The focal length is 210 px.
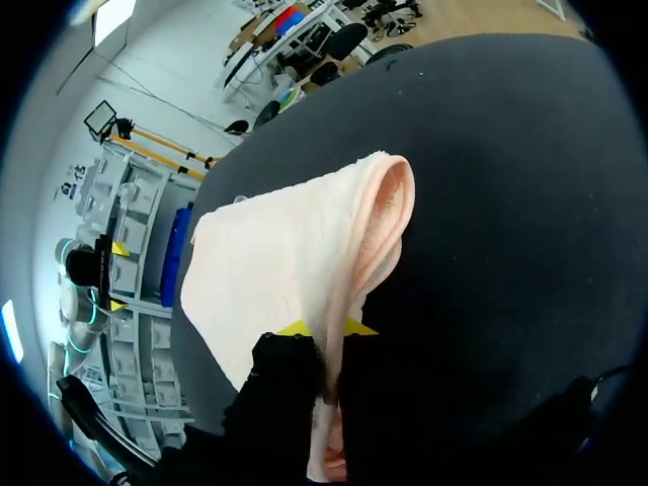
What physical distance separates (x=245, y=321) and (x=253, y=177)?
209 mm

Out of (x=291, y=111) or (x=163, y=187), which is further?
(x=163, y=187)

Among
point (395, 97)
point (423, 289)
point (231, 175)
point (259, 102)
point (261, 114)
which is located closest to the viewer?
point (423, 289)

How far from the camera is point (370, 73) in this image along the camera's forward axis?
0.181 metres

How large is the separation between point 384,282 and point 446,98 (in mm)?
141

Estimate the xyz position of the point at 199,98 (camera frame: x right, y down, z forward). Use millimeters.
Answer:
(-1419, -1556, 1636)

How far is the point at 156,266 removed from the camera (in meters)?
1.553

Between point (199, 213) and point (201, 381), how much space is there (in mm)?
416

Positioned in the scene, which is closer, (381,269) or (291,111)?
(381,269)

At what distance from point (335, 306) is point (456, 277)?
6.2 centimetres

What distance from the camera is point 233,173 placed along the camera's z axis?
0.377 m

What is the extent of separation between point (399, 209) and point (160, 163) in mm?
2059

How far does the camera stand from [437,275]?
0.327 ft

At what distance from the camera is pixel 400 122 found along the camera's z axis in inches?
5.46

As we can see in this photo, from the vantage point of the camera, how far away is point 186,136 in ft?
5.331

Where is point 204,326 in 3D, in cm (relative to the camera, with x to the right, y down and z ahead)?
(-15.5, 10.7, 21.6)

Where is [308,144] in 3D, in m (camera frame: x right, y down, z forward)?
(-0.023, -0.104, 0.214)

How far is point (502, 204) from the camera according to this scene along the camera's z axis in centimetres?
8.1

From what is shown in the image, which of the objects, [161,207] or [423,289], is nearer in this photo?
[423,289]

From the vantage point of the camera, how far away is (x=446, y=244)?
0.101 metres

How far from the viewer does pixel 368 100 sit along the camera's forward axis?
0.170 meters

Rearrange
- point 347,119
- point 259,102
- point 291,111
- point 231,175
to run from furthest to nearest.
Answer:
point 259,102 > point 231,175 > point 291,111 > point 347,119

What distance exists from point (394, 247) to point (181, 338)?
22.52 inches
